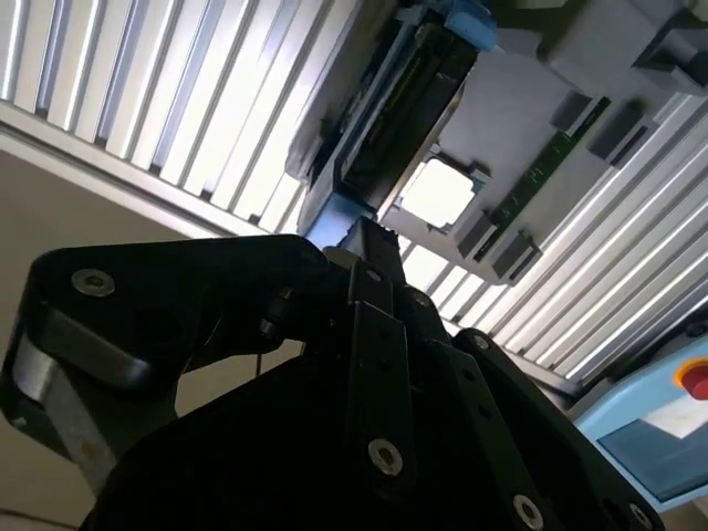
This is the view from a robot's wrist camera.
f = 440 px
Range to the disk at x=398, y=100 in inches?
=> approximately 6.0 in
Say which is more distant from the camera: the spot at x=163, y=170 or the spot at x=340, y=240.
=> the spot at x=163, y=170
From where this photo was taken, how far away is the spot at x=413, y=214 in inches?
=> approximately 12.9 in
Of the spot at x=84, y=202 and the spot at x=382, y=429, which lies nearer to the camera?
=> the spot at x=382, y=429
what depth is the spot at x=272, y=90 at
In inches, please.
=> approximately 11.5 in
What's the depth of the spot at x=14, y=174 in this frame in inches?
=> approximately 12.7 in
